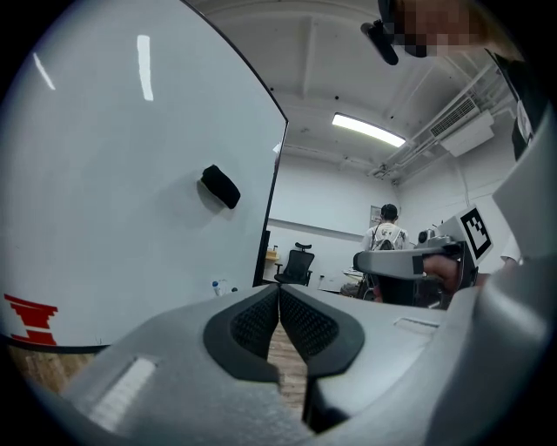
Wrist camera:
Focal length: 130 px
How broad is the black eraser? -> 5.7 centimetres
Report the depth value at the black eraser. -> 28.8 centimetres
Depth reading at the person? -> 107.3 centimetres
